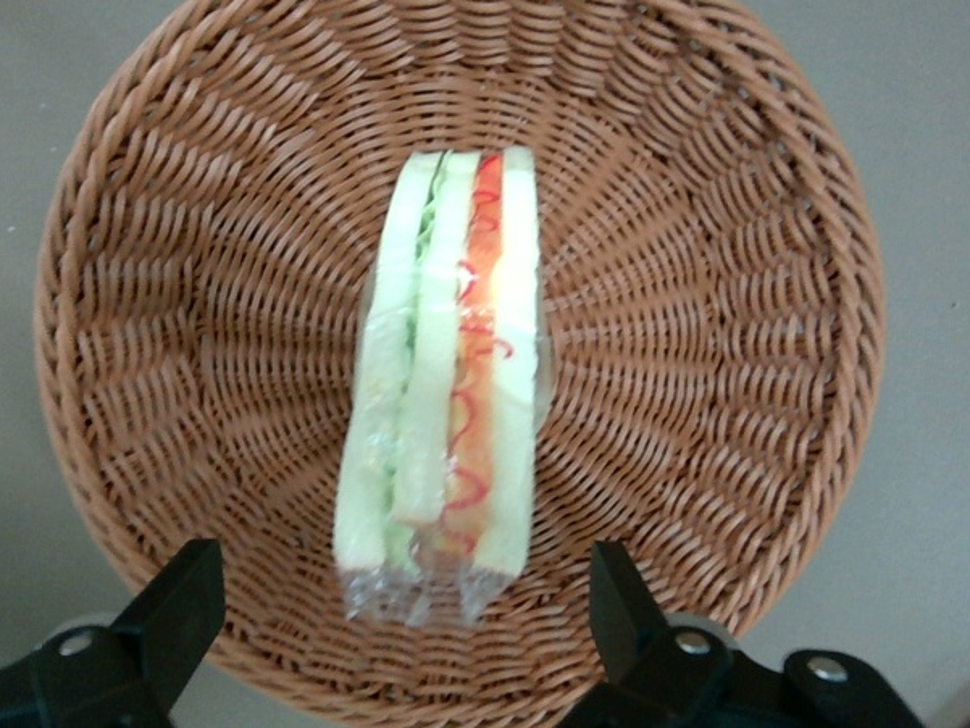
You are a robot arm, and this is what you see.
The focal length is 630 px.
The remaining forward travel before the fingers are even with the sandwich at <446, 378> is 0.012 m.
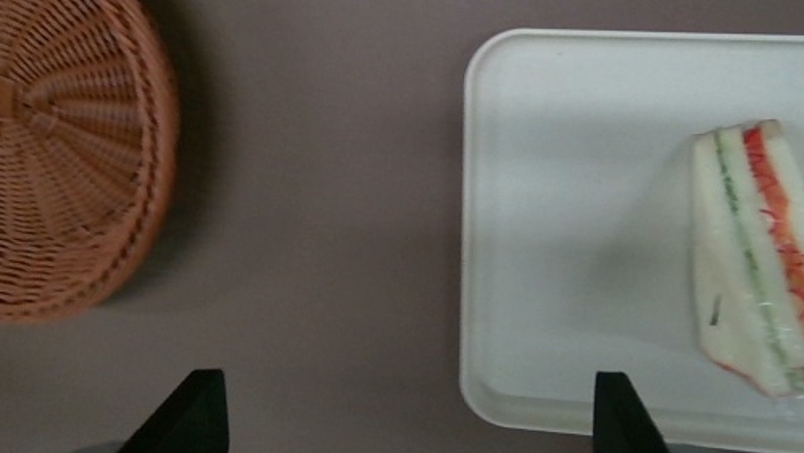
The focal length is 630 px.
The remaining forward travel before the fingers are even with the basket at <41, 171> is 0.265 m.
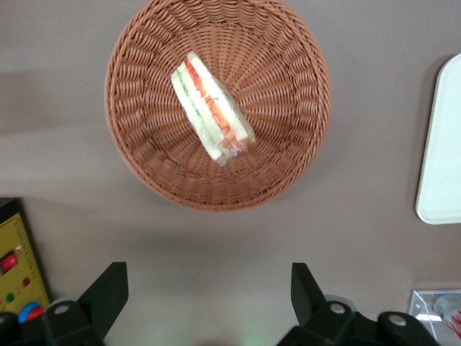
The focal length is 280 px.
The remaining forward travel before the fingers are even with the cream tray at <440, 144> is 0.274 m.
